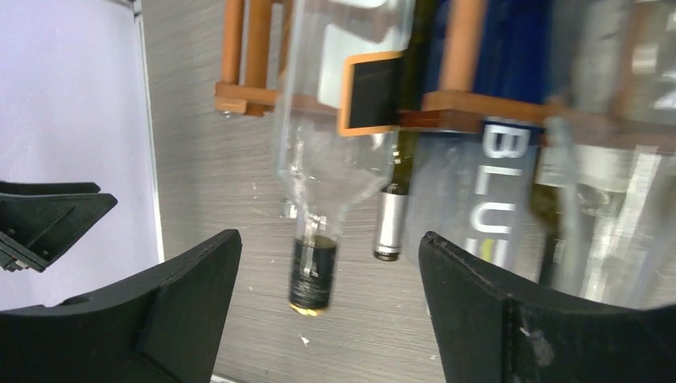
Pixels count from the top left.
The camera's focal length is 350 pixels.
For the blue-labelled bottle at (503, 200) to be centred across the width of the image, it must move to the left.
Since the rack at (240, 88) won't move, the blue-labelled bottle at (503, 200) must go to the left in the image to meet it.
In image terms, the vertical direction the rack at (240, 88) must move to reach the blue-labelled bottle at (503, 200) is down.
